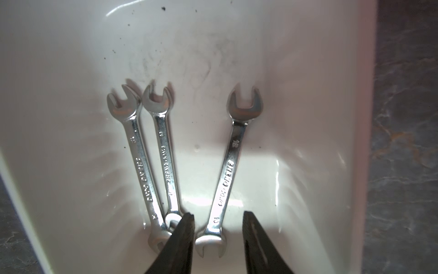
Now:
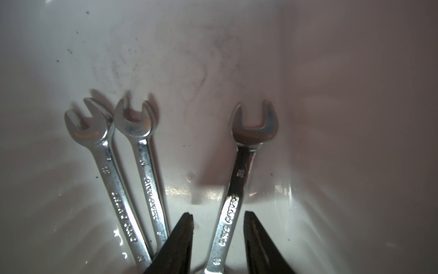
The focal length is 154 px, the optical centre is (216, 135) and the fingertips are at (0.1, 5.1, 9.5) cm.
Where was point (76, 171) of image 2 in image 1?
[110, 141]
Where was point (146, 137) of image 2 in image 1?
[165, 114]
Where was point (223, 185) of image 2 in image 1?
[222, 153]
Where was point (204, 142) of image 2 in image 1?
[208, 119]
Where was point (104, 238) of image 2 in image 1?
[127, 196]
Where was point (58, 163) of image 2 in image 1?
[98, 134]
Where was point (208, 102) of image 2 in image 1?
[211, 88]
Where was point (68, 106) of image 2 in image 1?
[109, 91]
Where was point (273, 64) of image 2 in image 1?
[260, 60]
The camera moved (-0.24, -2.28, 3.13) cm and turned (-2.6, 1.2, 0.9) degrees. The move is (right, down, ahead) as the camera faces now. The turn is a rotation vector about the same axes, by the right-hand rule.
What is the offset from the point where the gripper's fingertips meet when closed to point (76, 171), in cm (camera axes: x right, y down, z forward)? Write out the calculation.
Same point in image 1: (110, 141)
Lens distortion: small
With the camera's turn undone = (110, 141) rotated by (2.6, -1.2, -0.9) degrees = (105, 136)
Parallax in y = 136 − 171 = -35 px
Pixels from centre = 136 − 135 = 1 px
Depth = (focal length × move down − pixels from centre × move ahead) / parallax = (154 × (-2.28) − 1 × 3.13) / (-35) = (-351.12 − 3.13) / (-35) = -354.25 / (-35) = 10.1 cm
Right of the camera ≈ -9.2 cm
Down from the camera ≈ 2.2 cm
From the fingertips = (right, down, depth) − fingertips = (-9.2, 2.2, 10.1) − (0.1, 5.1, 9.5) = (-9.3, -2.9, 0.6) cm
Would closing now pinch that exact spot? no
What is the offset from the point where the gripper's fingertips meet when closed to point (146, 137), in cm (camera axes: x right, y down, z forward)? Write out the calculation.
Same point in image 1: (165, 114)
Lens distortion: small, but non-square pixels can throw off triangulation
Depth by eye ≈ 9.6 cm
Right of the camera = (x − centre x) × depth / focal length = (146 − 216) × 9.6 / 154 = -4.4 cm
Down from the camera = (y − centre y) × depth / focal length = (137 − 135) × 9.6 / 154 = 0.1 cm
From the fingertips = (right, down, depth) − fingertips = (-4.4, 0.1, 9.6) − (0.1, 5.1, 9.5) = (-4.5, -5.0, 0.1) cm
Would closing now pinch that exact spot? no
